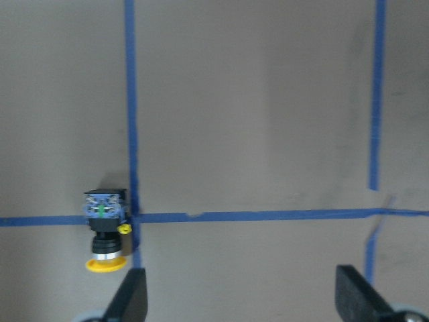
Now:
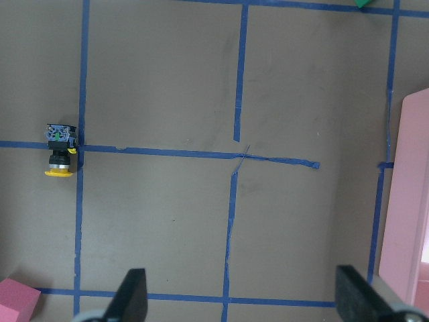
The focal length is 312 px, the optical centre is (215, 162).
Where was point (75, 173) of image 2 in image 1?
[129, 257]
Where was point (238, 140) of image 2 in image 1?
[375, 188]
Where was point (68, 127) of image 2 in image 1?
[115, 194]
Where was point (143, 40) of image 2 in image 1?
[217, 46]
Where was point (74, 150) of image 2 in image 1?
[126, 228]
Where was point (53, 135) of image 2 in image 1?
[95, 210]
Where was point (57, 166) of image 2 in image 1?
[105, 255]
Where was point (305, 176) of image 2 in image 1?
out of view
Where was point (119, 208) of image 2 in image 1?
[199, 302]
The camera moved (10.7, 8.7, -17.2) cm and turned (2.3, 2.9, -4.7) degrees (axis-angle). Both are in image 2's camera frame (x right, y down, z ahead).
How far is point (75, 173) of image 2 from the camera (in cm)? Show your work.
Match in image 1: (129, 257)
Lens distortion: small
Corrected for the turn = (129, 257) rotated by (-2.3, -2.9, 4.7) degrees = (102, 264)
Shift in y = 264 − 173 = 91 px
Pixels from centre = 264 − 162 = 102 px
Depth = (focal length × move down − pixels from centre × move ahead) ÷ shift = (312 × 8.7 − 102 × (-17.2)) ÷ 91 = (2714.4 − (-1754.4)) ÷ 91 = 4468.8 ÷ 91 = 49.1 cm
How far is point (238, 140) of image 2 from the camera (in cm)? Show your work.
Match in image 1: (375, 188)
Lens distortion: small
Corrected for the turn = (375, 188) rotated by (-2.3, -2.9, 4.7) degrees = (353, 212)
Shift in x = 353 − 238 = 115 px
Pixels from centre = 353 − 215 = 138 px
Depth = (focal length × move right − pixels from centre × move ahead) ÷ shift = (312 × 10.7 − 138 × (-17.2)) ÷ 115 = (3338.4 − (-2373.6)) ÷ 115 = 5712 ÷ 115 = 49.7 cm
